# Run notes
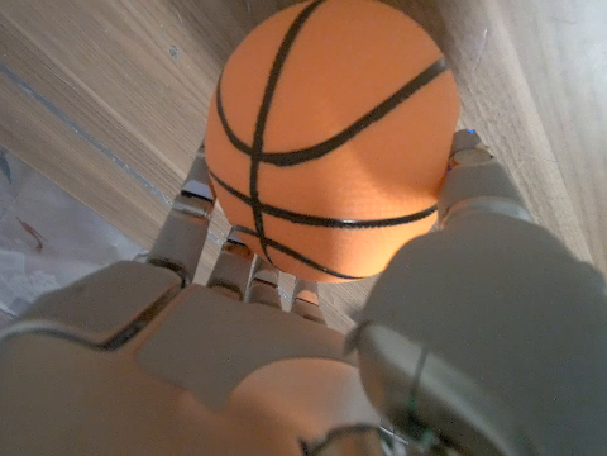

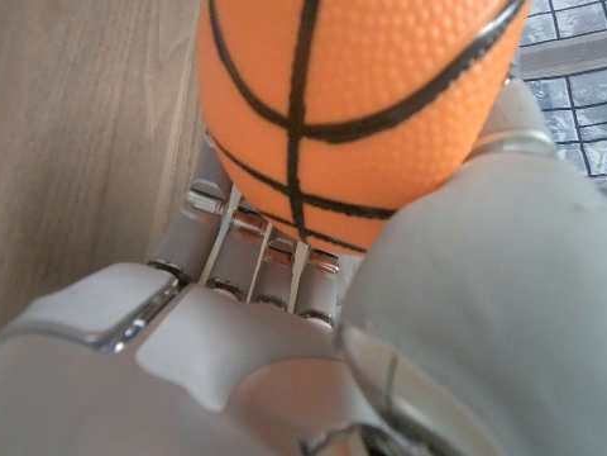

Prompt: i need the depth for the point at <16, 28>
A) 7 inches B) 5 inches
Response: B

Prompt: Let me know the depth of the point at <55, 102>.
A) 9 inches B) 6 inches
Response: B

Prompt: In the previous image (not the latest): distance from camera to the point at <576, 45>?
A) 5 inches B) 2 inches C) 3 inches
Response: A

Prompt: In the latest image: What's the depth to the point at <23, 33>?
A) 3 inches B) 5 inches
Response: B

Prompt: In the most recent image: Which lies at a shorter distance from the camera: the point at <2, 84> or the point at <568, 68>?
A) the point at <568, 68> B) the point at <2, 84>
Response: B

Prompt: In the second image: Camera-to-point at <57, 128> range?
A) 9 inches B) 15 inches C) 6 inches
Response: C

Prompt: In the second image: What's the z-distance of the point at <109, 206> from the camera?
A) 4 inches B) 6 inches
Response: B

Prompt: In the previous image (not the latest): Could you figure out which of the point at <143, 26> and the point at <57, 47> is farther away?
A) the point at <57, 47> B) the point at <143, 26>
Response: A

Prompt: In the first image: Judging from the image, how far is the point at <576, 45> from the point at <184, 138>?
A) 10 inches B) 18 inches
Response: A

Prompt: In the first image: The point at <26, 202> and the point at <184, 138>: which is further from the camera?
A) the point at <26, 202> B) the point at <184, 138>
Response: A

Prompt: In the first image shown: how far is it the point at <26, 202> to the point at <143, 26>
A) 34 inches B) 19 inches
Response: B

